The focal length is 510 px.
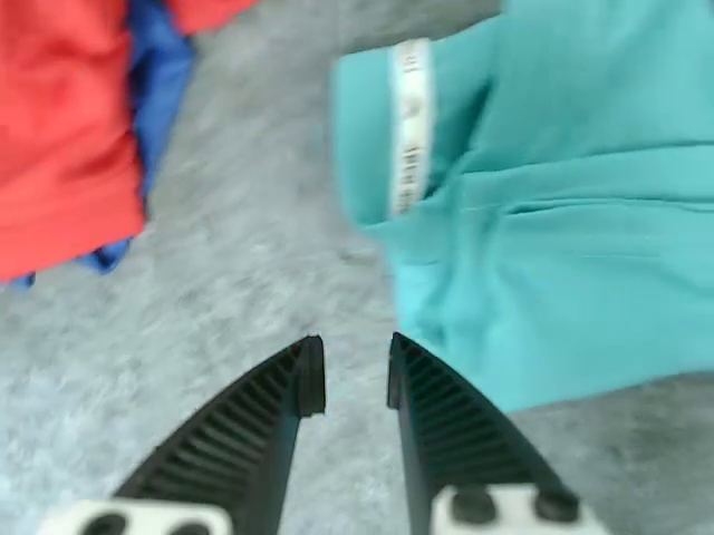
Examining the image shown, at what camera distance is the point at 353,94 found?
0.519 feet

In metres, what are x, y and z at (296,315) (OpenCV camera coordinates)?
(-0.018, 0.019, 0.181)

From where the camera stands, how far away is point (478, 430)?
9.5 cm

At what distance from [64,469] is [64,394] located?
0.118 feet

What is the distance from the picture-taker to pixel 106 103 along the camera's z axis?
0.513 feet

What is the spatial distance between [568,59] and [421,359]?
0.104m

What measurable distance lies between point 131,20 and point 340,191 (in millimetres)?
80

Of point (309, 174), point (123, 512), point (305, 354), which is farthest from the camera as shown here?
point (309, 174)

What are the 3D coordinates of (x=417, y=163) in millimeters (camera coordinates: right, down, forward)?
(23, -33, 164)

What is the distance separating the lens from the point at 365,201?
0.170 metres

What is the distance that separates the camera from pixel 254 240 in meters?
0.176

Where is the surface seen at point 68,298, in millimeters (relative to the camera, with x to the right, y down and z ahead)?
(-100, 12, 183)

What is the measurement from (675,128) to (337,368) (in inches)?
5.39

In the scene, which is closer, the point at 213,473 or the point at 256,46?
the point at 213,473

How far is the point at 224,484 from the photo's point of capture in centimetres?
8.3

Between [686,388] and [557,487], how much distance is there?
0.464ft

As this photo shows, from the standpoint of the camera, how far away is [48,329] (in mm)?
187

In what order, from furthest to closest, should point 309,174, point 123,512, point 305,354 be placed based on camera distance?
point 309,174
point 305,354
point 123,512

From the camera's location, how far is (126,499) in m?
0.079

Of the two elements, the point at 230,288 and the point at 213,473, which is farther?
the point at 230,288

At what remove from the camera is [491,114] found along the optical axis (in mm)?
160

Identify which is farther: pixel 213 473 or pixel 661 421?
pixel 661 421

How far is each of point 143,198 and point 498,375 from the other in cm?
13.9
